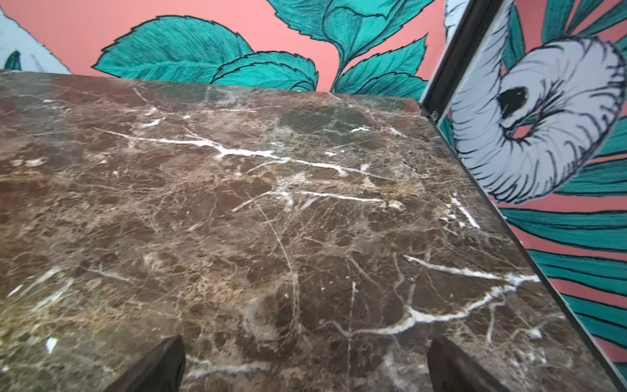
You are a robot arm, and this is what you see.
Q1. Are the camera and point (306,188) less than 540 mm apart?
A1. yes

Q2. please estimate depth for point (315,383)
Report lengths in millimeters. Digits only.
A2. 141

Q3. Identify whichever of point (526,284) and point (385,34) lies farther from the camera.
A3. point (385,34)

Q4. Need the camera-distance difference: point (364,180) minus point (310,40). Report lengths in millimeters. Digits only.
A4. -104

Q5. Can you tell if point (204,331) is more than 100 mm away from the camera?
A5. yes

